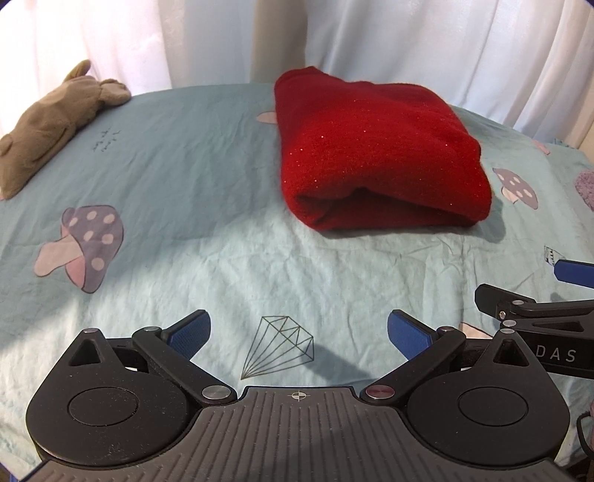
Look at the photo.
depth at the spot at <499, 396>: 5 centimetres.
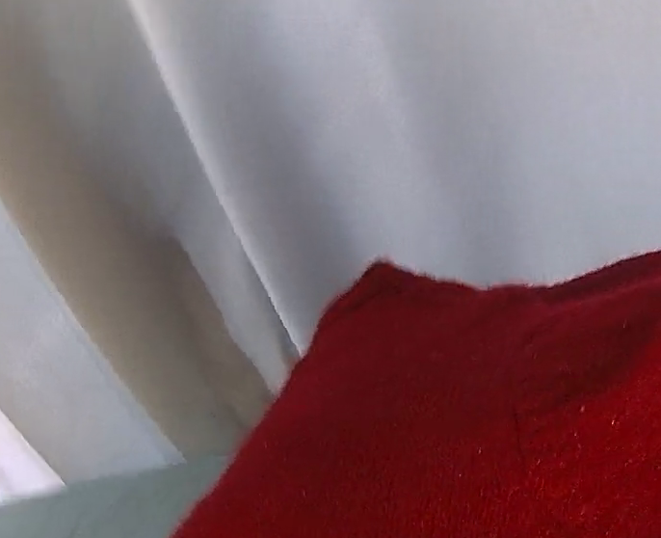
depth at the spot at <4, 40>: 42 centimetres.
